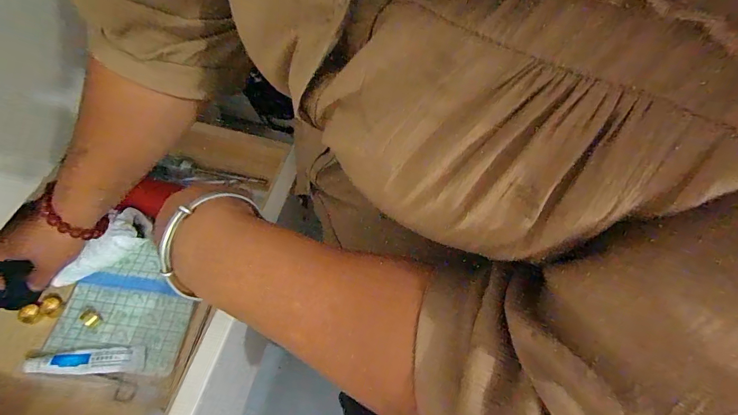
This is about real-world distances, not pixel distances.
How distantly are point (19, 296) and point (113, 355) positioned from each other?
118 millimetres

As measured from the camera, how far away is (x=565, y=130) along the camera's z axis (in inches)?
3.75

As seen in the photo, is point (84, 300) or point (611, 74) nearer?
point (611, 74)

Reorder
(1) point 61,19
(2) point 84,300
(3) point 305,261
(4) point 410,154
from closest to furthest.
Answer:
(4) point 410,154, (3) point 305,261, (1) point 61,19, (2) point 84,300

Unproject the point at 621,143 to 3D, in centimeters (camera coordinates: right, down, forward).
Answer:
(5.9, -1.5, 8.6)

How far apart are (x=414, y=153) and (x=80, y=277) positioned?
437 mm

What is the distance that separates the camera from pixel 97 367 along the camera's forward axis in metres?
0.370

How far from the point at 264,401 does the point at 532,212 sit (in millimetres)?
518

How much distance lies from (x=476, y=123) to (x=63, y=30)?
402 mm

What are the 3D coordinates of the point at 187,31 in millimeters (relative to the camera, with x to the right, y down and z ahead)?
(-124, -121, 256)

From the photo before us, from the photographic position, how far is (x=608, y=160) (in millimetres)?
90

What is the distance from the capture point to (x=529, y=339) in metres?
0.133

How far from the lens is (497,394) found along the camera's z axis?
0.435ft

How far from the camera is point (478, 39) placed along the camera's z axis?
0.340 feet

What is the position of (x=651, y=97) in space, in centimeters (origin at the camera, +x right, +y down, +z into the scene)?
(6.0, -2.3, 7.9)

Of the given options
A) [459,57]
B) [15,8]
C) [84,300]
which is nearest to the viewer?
[459,57]

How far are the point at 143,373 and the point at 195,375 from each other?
14.6cm

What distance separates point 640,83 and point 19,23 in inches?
16.65

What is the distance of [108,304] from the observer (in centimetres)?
40.5

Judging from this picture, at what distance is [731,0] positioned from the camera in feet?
0.211

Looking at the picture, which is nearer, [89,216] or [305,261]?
[305,261]

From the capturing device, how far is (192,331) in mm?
400

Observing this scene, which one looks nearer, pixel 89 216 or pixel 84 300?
pixel 89 216
